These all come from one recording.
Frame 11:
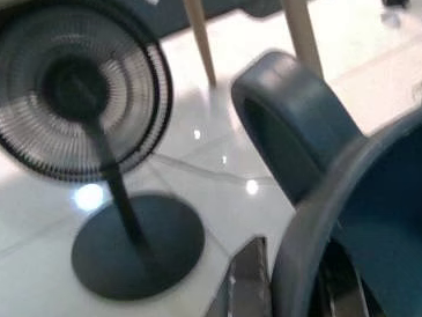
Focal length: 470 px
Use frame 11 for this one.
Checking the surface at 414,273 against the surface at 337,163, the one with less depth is the surface at 337,163.
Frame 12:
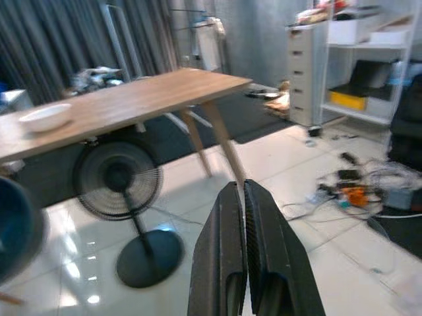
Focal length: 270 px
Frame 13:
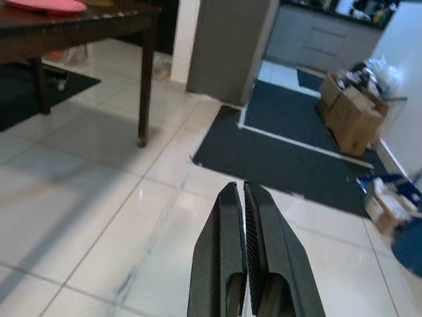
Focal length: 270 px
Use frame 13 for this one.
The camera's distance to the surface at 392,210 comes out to 122 cm.
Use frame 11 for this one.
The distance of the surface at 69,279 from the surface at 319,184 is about 102 cm.
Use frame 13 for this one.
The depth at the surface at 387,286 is 100 cm.
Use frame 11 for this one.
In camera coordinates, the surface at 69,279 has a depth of 101 cm.
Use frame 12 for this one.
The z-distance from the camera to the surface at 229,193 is 9 cm.
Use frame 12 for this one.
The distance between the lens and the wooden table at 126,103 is 89 cm.
